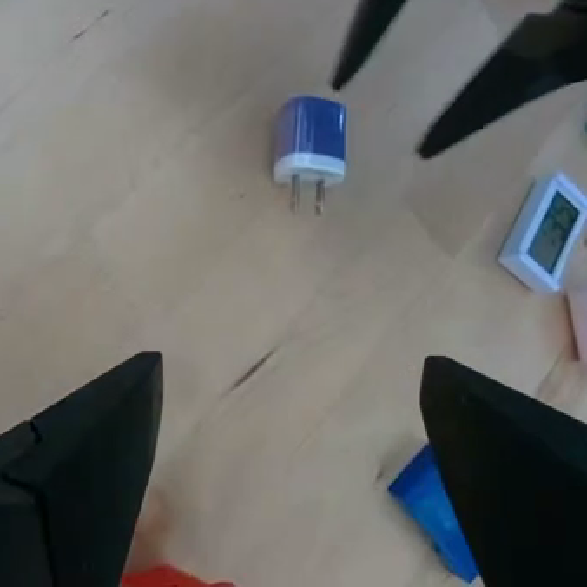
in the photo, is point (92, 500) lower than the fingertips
yes
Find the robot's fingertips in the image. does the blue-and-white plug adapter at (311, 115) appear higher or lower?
higher
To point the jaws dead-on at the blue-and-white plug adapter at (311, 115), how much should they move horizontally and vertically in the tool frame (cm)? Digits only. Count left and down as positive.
-2.3, -3.9
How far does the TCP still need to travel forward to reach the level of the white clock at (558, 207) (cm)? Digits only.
22.3
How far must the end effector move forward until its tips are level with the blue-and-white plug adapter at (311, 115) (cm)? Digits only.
16.8
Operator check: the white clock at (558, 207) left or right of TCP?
right
